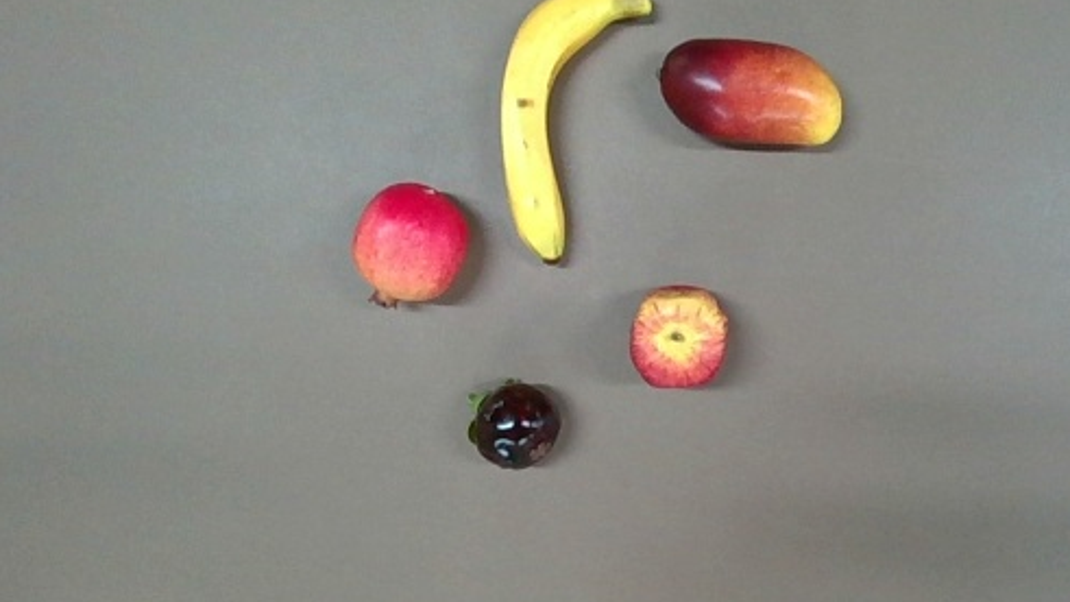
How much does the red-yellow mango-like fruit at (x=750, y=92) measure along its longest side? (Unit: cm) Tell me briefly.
11.7 cm, roughly.
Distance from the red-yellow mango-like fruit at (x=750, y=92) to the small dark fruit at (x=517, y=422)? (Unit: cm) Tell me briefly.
About 26.7 cm apart.
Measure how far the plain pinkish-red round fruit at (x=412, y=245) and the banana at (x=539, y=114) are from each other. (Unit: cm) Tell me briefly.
Close to 12.3 cm.
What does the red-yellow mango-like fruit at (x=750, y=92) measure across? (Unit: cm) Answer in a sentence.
That'd be about 6.4 cm.
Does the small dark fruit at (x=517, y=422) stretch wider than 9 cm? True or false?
false
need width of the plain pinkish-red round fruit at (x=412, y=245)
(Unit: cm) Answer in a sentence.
I'd estimate 7.1 cm.
